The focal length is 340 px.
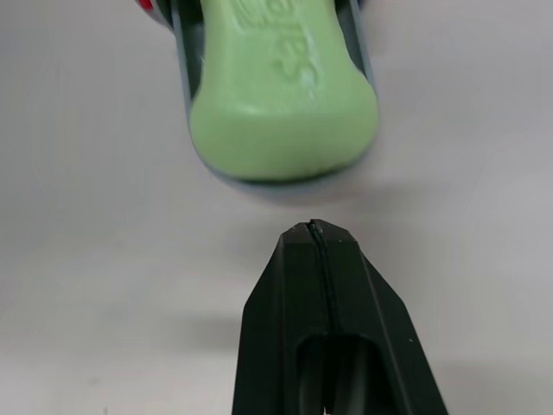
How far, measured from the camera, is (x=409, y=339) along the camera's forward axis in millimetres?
60

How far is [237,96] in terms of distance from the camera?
0.087 meters

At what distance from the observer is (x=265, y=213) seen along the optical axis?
109 millimetres

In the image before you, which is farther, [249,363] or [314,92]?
[314,92]

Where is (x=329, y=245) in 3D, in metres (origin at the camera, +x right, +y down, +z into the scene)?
(0.011, 0.008, 0.072)

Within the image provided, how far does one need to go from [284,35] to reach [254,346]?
0.075 m

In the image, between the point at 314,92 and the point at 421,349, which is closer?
the point at 421,349

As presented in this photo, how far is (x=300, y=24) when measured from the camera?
88 mm

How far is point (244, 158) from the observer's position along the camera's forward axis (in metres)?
0.094

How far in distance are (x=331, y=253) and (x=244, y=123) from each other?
41 mm

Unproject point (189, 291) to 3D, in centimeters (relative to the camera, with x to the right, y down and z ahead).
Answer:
(-3.0, 2.8, 11.4)

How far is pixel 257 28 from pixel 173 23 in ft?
0.138

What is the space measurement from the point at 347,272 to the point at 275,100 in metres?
0.047

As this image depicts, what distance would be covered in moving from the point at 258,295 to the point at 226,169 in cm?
4.4

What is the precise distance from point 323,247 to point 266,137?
0.035 m

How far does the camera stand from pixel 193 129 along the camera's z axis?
0.308 feet

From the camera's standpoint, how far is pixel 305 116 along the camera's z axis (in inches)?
3.41

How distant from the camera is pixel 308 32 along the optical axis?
8.8 centimetres

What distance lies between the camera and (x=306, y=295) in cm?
6.2

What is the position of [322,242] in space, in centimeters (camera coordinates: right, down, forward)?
(1.0, 0.7, 7.3)
